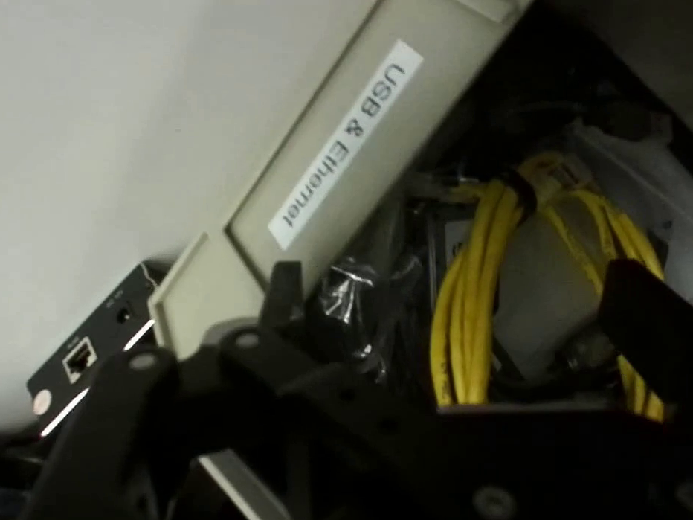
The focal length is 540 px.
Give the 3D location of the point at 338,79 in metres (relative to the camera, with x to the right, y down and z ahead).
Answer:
(-0.003, -0.062, 0.186)

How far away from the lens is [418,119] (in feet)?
0.54

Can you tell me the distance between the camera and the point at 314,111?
19.1cm

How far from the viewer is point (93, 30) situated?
195 mm

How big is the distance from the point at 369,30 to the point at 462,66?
0.130ft

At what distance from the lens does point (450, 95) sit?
0.16 metres

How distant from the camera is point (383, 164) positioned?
0.560 feet

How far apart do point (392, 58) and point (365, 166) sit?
0.04 m

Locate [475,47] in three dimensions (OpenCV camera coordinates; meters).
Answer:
(0.038, -0.062, 0.156)

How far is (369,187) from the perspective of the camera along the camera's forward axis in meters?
0.17

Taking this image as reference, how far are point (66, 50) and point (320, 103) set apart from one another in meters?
0.09

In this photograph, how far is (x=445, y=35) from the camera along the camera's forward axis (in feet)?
0.53

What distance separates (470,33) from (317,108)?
58mm

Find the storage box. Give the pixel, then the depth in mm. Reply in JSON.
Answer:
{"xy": [369, 174], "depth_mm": 173}

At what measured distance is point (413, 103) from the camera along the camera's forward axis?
0.17 m
